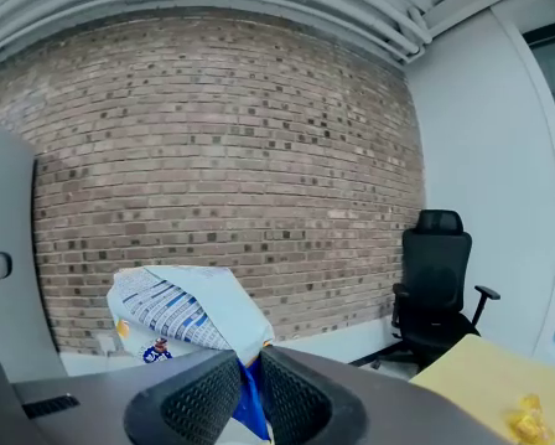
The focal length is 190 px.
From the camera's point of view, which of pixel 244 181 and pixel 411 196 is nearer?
pixel 244 181

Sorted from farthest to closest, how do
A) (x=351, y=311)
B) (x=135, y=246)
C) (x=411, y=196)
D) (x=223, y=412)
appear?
(x=411, y=196) > (x=351, y=311) > (x=135, y=246) > (x=223, y=412)

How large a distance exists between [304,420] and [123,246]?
955mm

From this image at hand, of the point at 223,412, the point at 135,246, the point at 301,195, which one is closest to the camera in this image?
the point at 223,412

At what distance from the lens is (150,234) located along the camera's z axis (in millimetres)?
735

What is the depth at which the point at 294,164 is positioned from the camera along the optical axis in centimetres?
99.9

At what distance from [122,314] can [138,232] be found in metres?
0.809

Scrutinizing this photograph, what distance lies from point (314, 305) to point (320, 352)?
338 mm

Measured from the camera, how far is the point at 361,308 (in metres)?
1.156

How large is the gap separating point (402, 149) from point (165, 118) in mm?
1592

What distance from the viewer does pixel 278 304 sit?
944 millimetres

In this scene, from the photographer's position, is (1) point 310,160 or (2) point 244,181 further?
(1) point 310,160

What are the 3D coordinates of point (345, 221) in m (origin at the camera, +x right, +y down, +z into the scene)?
(0.401, -0.013, 1.107)

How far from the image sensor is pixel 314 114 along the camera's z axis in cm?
105.9

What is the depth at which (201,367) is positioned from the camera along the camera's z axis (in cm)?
6.4

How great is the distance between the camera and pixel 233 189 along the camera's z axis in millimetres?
882

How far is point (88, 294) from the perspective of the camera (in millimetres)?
596

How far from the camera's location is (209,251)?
2.726ft

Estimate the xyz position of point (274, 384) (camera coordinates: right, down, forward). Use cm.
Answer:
(0.1, 8.5, 7.7)

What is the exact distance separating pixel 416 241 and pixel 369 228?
17.18 inches

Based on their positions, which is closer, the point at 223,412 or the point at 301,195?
the point at 223,412

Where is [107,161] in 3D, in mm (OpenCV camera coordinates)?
(-780, -322, 670)

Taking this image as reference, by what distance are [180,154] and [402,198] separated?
4.828 ft
